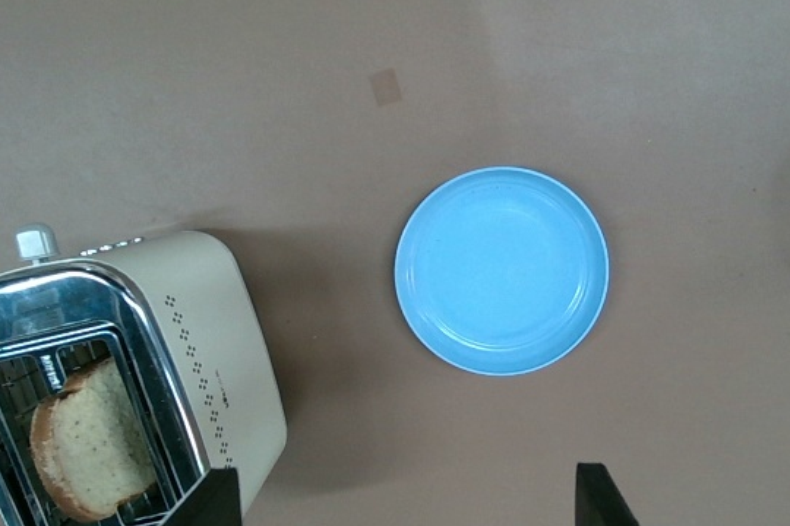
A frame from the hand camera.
With the gripper fixed, is moving the blue plate @ 503,256 to the right what it would take to align them?
Answer: No.
Is the blue plate @ 503,256 found to the left or right of the bread slice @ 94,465 in this wrist-cam image?
Answer: Right.
Tell me: is the blue plate @ 503,256 closer to or farther from the camera than the bread slice?
Answer: Farther.
Lateral avoidance of the toaster: which direction should the gripper move?
Answer: Right.
To get to the bread slice, does the blue plate @ 503,256 need to travel up or down in the frame?
Answer: Down.
Relative to where the bread slice is in the frame, is the toaster up or down?
Answer: Up.
